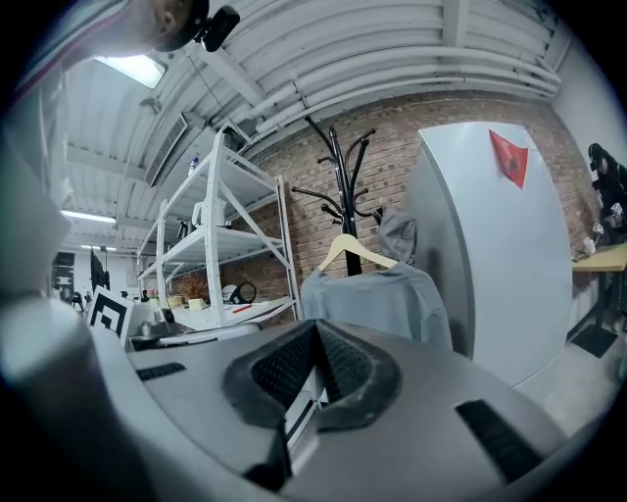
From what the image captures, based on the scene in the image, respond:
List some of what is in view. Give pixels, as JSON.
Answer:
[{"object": "shirt", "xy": [376, 299]}]

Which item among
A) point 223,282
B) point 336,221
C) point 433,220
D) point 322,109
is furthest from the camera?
point 223,282

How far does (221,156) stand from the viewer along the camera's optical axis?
684 mm

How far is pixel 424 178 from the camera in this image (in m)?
0.43

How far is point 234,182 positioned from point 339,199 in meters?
0.77

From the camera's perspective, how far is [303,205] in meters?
1.17

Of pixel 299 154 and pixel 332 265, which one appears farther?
pixel 299 154

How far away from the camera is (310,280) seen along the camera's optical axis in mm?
530

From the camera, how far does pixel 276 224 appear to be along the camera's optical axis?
1250 millimetres

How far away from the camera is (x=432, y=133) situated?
298 millimetres

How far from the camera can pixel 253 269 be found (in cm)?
134.6

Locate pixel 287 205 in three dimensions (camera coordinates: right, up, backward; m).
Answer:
(-0.231, 0.361, -1.228)

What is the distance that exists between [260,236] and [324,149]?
36.34 inches

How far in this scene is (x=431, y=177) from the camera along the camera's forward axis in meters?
0.38

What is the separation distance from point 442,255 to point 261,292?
1339 mm

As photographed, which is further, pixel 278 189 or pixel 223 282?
pixel 223 282

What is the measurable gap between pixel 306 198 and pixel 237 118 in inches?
40.44

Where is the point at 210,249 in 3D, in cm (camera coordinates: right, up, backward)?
(-42.8, -0.8, -53.4)
